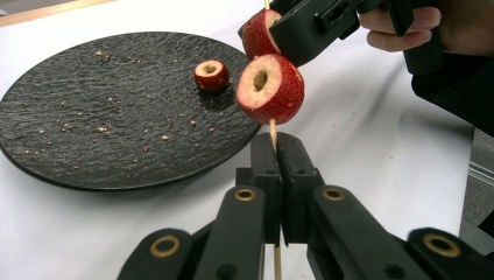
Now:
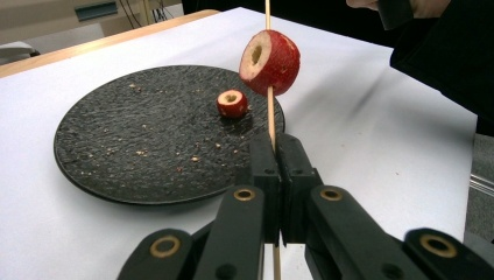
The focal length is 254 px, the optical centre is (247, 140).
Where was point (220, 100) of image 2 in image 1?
[198, 71]
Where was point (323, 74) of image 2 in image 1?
hidden
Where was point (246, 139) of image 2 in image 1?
[225, 116]
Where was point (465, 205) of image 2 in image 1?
[463, 194]
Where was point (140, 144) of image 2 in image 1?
[103, 119]
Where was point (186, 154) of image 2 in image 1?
[156, 132]
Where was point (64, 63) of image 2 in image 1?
[24, 26]
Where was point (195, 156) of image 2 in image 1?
[165, 134]
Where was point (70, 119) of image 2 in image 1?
[20, 89]
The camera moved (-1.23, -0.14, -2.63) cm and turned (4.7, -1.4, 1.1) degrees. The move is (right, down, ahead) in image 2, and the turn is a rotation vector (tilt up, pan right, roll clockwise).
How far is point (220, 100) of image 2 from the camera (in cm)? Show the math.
Match in image 1: (198, 71)
Lens distortion: small
Without the rotation = (198, 71) rotated by (-4.7, 1.4, -1.1) degrees = (204, 94)
Parallax in x = 204 - 220 = -16 px
Pixels from centre = 204 - 247 = -43 px
Depth = (focal length * move right - pixels from centre * move ahead) / parallax = (254 * (-1.23) - (-43) * (-2.63)) / (-16) = (-312.42 - 113.09) / (-16) = -425.51 / (-16) = 26.6 cm
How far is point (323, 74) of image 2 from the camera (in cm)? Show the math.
Match in image 1: hidden, so can't triangulate
Depth ~ 37.3 cm
